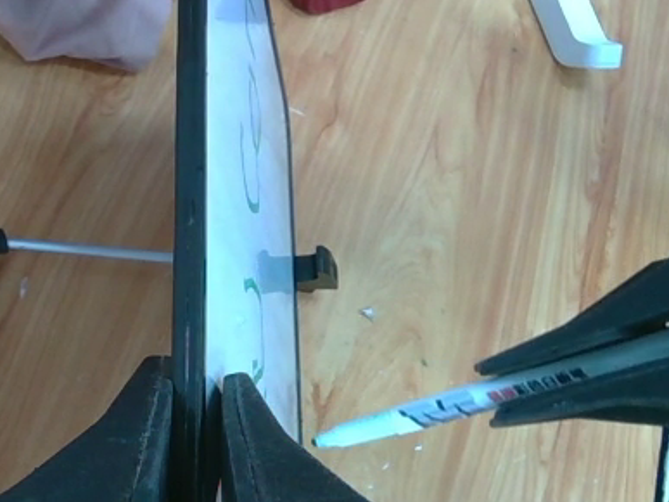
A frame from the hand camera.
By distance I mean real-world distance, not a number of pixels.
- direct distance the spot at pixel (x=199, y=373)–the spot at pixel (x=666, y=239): 461 mm.
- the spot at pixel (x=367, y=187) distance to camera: 423 mm.
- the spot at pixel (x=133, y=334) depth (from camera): 327 mm.
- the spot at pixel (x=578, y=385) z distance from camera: 236 mm.
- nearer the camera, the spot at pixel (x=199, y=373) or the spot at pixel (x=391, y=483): The spot at pixel (x=199, y=373).
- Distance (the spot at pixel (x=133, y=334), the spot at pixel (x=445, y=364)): 167 mm.
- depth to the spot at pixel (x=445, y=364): 405 mm.
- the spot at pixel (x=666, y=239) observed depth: 522 mm.
